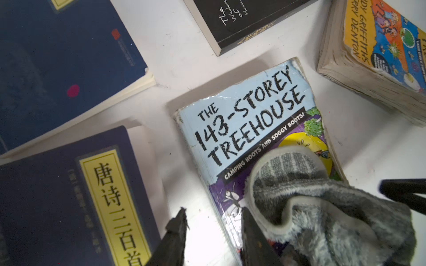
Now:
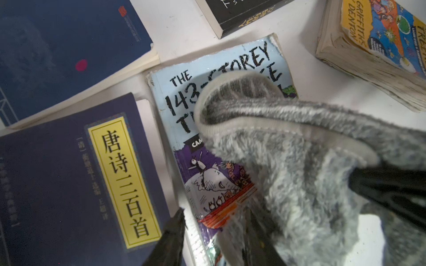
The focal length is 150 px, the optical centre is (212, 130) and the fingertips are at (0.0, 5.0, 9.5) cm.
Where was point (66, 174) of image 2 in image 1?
[57, 207]
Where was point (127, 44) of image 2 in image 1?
[121, 69]
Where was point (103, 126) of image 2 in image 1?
[96, 158]
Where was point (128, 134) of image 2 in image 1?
[121, 167]
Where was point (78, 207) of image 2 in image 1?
[70, 240]
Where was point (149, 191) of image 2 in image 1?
[143, 225]
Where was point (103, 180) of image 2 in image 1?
[96, 213]
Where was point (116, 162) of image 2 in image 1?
[109, 195]
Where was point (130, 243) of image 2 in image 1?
out of view
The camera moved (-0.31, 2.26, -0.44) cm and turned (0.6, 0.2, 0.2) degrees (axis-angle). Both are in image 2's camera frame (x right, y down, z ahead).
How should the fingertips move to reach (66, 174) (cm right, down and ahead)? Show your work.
In image 1: (57, 207)
Lens distortion: small
With the camera's turn undone = (57, 207) rotated by (-0.6, -0.2, -0.2) degrees = (55, 210)
Parallax in y = 210 − 174 = 36 px
Pixels from centre = 210 − 130 = 80 px
Depth = (focal length × move down − pixels from centre × move ahead) / parallax = (150 × 2.26 − 80 × (-0.44)) / 36 = (339 − (-35.2)) / 36 = 374.2 / 36 = 10.4 cm
Right of the camera ≈ -10.2 cm
Down from the camera ≈ 2.9 cm
From the fingertips = (right, down, depth) − fingertips = (-10.2, 2.9, 10.4) − (0.0, 5.0, 9.5) = (-10.2, -2.1, 0.9) cm
Between the fingers? no
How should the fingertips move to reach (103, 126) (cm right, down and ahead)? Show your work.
In image 1: (96, 158)
Lens distortion: small
With the camera's turn undone = (96, 158) rotated by (-0.6, -0.2, -0.2) degrees = (95, 160)
Parallax in y = 160 − 126 = 34 px
Pixels from centre = 160 − 130 = 30 px
Depth = (focal length × move down − pixels from centre × move ahead) / parallax = (150 × 2.26 − 30 × (-0.44)) / 34 = (339 − (-13.2)) / 34 = 352.2 / 34 = 10.4 cm
Right of the camera = (x − centre x) × depth / focal length = (103 − 212) × 10.4 / 150 = -7.6 cm
Down from the camera = (y − centre y) × depth / focal length = (126 − 130) × 10.4 / 150 = -0.3 cm
From the fingertips = (right, down, depth) − fingertips = (-7.6, -0.3, 10.4) − (0.0, 5.0, 9.5) = (-7.6, -5.3, 0.9) cm
Between the fingers? no
